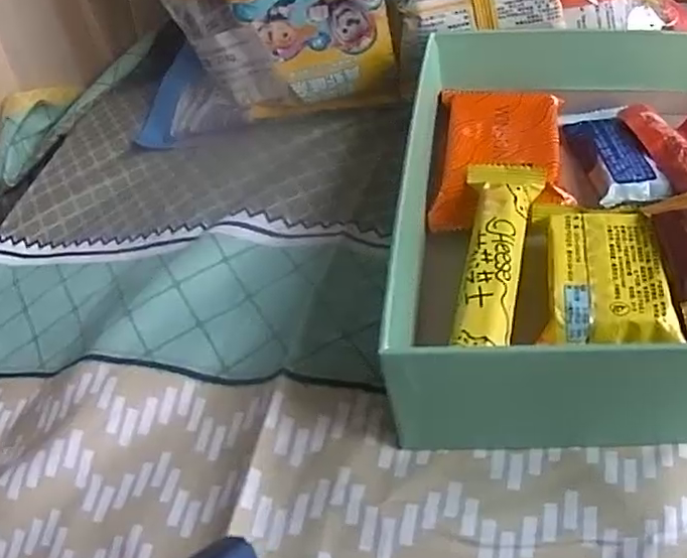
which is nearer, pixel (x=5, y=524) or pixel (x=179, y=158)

Pixel (x=5, y=524)

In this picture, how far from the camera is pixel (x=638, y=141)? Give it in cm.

37.2 cm

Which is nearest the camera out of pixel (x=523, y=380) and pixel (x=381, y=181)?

Pixel (x=523, y=380)

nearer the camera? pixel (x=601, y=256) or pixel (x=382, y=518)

Pixel (x=382, y=518)

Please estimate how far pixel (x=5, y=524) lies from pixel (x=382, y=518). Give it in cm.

16.5 cm

